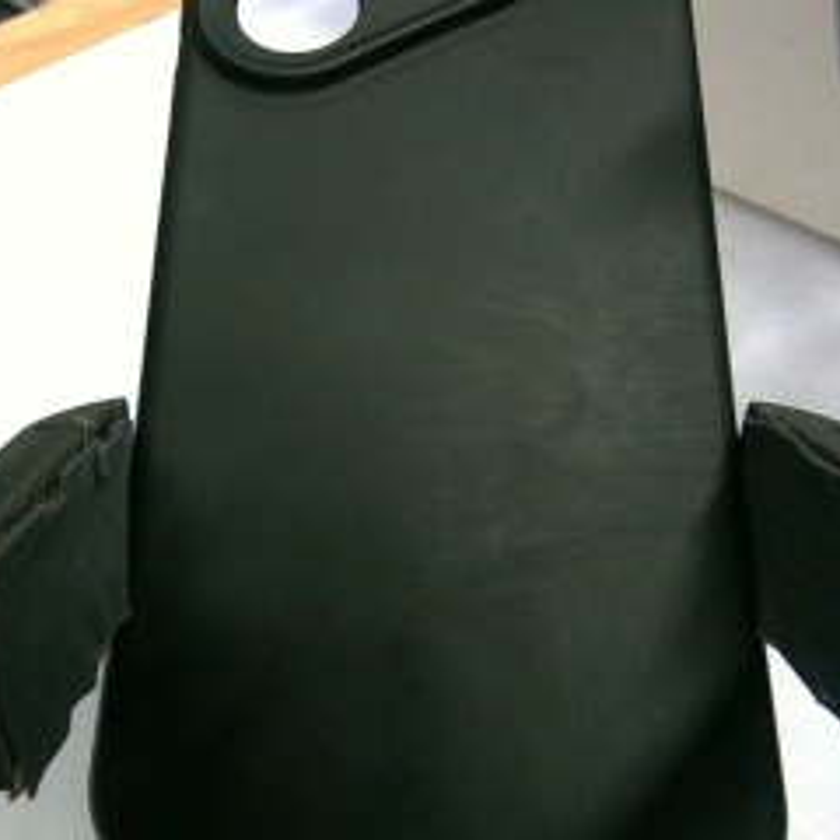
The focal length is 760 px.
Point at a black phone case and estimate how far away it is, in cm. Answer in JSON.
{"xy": [439, 652], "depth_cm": 8.9}
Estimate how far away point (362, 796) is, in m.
0.085
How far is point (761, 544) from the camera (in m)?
0.089
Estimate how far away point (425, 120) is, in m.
0.107
